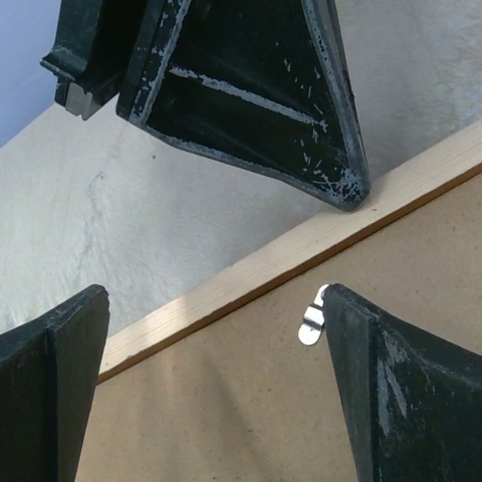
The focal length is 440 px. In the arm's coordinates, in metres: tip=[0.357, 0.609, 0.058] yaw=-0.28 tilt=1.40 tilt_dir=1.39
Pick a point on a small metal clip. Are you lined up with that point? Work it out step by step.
Small metal clip: at (311, 326)
Going straight down, the gripper lands at: (256, 318)
Offset right in the image ≈ 0.023 m
Offset up in the image ≈ -0.007 m
Image right, in the arm's axes = (cos(yaw), sin(yaw)) = (cos(-0.28), sin(-0.28)) = (0.961, -0.276)
Image up, in the arm's axes = (-sin(yaw), cos(yaw)) = (0.276, 0.961)
Move = offset right × image right + offset up × image up = 0.023 × (0.961, -0.276) + (-0.007) × (0.276, 0.961) = (0.020, -0.013) m
New position = tip + move = (0.357, 0.609) + (0.020, -0.013) = (0.377, 0.596) m
Length of the move = √(0.020² + (-0.013)²) = 0.024 m
Lined up (within 0.02 m)? 0.024 ≥ 0.02, so no
